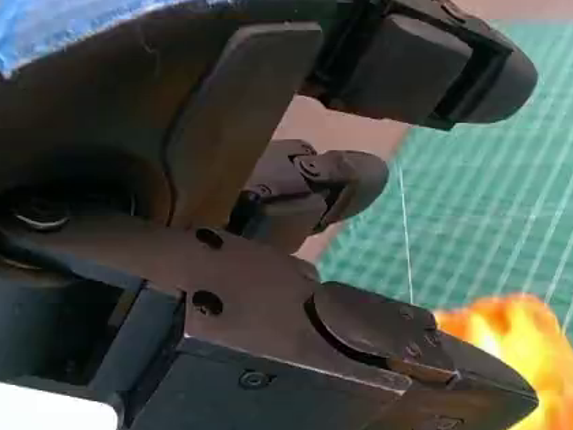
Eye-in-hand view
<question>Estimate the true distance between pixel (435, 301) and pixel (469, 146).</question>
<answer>Approximately 103 mm.</answer>
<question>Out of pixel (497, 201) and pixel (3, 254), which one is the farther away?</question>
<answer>Pixel (497, 201).</answer>
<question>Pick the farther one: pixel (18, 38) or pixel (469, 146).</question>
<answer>Pixel (469, 146).</answer>
